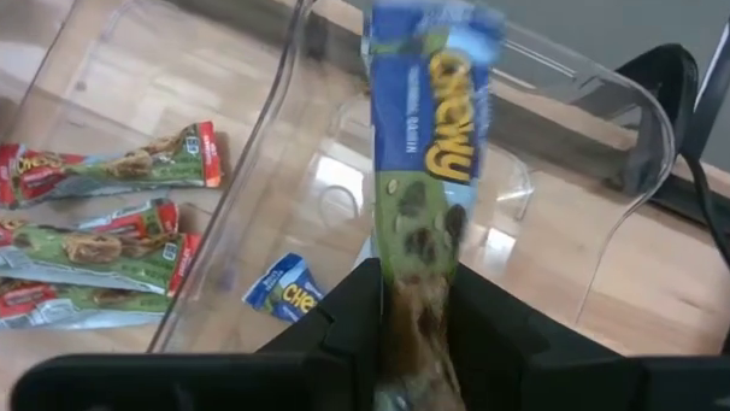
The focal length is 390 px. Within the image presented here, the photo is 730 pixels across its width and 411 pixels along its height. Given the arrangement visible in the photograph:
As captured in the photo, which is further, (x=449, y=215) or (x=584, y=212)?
(x=584, y=212)

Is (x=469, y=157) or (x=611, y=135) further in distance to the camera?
(x=611, y=135)

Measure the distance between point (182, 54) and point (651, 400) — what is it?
30.2 cm

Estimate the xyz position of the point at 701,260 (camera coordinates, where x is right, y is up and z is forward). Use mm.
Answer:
(231, -38, 260)

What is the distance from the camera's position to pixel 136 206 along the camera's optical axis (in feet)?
0.85

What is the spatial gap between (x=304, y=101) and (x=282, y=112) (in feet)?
0.05

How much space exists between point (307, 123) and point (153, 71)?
111 mm

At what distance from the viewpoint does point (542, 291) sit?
25.8 cm

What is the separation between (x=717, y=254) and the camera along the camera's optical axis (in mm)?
261

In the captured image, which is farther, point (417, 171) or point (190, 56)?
point (190, 56)

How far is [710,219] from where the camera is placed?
0.26 meters

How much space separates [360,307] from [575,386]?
39mm

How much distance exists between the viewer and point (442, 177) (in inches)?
3.24

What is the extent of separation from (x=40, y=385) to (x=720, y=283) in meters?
0.35

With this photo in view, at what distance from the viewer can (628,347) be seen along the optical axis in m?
0.26

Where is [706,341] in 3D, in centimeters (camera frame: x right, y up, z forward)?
(23.0, -9.2, 25.5)

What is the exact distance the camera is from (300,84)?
10.52 inches

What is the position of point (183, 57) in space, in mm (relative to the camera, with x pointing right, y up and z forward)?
(-123, 101, 268)

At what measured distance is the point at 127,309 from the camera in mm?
240

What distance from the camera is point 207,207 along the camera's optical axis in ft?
0.86

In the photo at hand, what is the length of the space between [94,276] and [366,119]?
191mm
